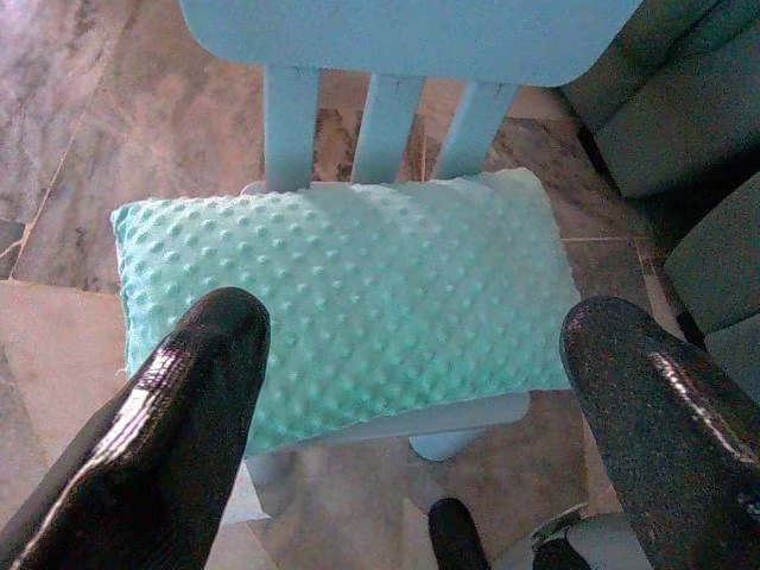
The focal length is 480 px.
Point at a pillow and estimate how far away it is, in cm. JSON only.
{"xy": [343, 298], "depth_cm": 39.2}
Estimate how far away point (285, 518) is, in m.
0.688
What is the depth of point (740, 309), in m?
0.812
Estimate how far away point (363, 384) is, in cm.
39.2
